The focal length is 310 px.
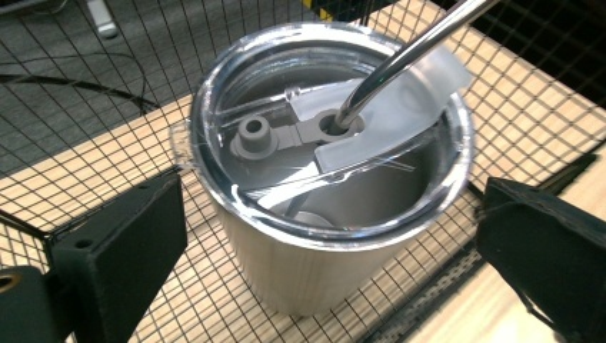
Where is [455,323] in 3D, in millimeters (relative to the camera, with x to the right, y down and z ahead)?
(111, 111, 225)

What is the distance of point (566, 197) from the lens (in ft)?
0.94

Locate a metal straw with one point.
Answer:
[399,60]

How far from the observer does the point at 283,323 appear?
0.22 m

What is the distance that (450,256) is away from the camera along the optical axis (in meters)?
0.25

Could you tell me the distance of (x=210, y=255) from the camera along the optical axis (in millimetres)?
242

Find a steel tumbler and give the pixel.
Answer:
(315, 263)

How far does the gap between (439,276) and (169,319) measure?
20.1 centimetres

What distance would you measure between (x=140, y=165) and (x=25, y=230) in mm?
92

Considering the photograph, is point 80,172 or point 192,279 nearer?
point 192,279

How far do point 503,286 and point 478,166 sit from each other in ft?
0.36

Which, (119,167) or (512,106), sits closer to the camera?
(119,167)

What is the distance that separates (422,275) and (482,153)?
0.15 metres

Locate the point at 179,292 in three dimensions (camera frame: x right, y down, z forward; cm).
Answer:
(-9.1, 8.9, 22.7)

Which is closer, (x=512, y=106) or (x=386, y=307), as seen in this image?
(x=386, y=307)

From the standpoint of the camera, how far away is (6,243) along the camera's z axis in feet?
0.81

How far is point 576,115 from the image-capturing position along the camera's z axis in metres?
0.34

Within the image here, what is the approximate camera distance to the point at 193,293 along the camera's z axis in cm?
22.7

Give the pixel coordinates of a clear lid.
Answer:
(215, 92)

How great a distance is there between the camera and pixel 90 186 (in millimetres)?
273
